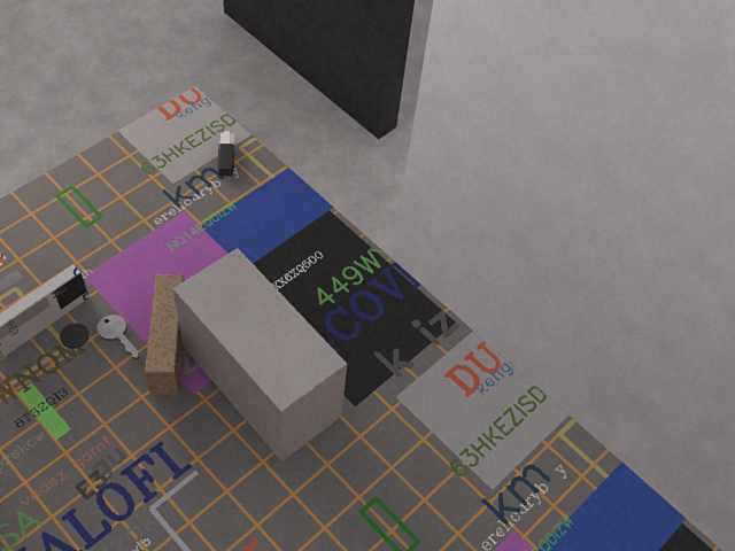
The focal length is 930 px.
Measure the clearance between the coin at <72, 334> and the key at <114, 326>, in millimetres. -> 7 mm
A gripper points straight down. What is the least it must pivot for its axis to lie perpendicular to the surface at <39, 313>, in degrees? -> 90°
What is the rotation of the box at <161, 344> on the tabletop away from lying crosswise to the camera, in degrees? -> 88°
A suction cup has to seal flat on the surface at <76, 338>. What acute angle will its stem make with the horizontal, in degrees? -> 90°
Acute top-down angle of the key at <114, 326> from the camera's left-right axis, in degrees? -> 57°
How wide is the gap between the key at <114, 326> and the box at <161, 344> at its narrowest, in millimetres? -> 12 mm
